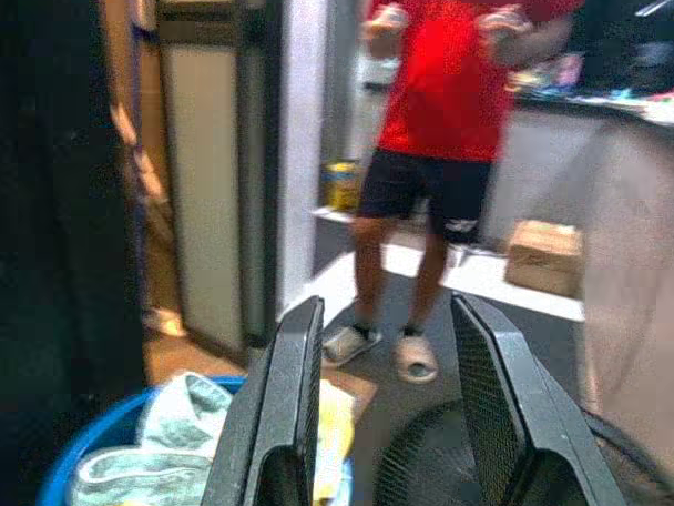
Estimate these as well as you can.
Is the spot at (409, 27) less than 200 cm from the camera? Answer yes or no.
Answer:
Yes.
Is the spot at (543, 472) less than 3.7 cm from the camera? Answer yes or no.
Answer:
No.
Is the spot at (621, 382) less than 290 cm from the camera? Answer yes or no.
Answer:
Yes.
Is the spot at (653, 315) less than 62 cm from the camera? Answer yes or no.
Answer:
No.
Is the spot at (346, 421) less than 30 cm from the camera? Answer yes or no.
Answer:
No.
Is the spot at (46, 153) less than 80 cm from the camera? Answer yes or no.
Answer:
Yes.
